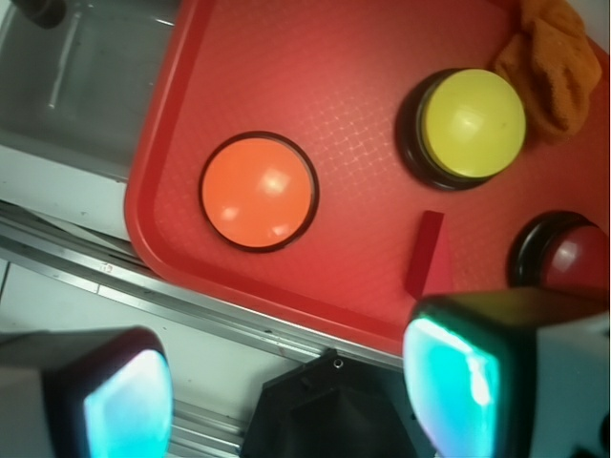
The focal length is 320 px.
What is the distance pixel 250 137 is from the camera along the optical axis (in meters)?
0.198

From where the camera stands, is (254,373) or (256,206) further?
(254,373)

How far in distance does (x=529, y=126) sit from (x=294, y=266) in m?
0.213

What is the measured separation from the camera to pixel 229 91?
0.732ft

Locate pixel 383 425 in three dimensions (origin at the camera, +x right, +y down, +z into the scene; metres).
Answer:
(0.064, 0.132, 0.209)

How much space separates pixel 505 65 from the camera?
8.42 inches

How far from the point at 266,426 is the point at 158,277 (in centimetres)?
13.4

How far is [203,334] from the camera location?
0.805 feet

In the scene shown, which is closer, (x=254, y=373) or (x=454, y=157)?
(x=454, y=157)

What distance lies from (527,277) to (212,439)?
0.286 metres

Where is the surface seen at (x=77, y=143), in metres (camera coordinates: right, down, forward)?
(-0.162, -0.068, 0.230)

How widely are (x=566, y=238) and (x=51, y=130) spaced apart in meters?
0.396

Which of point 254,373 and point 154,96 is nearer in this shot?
point 154,96

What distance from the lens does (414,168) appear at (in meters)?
0.226

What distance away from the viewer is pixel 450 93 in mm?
194

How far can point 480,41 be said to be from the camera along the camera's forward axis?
0.222m

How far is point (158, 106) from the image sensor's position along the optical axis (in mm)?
208

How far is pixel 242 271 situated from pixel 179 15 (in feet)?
0.607

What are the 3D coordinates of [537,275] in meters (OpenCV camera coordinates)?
(0.185, 0.031, 0.224)

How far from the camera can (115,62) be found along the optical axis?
22.7cm

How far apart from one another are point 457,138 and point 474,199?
0.063 metres
